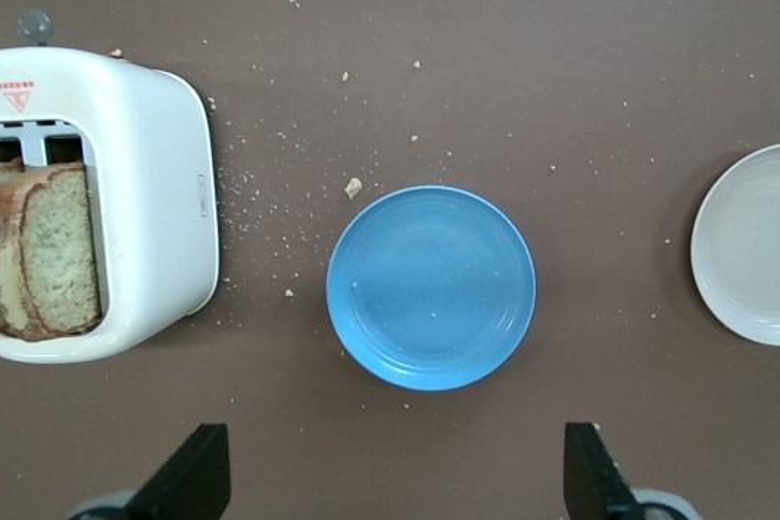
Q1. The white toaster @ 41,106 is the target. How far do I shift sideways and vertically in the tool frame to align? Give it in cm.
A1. left 25.5 cm, up 11.9 cm

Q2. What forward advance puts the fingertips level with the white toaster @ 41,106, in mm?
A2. 227 mm

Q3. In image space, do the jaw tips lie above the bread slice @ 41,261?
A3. no

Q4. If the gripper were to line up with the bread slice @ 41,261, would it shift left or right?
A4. left

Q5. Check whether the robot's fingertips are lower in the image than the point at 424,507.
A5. no

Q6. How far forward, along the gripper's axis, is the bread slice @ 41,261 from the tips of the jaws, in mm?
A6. 180 mm

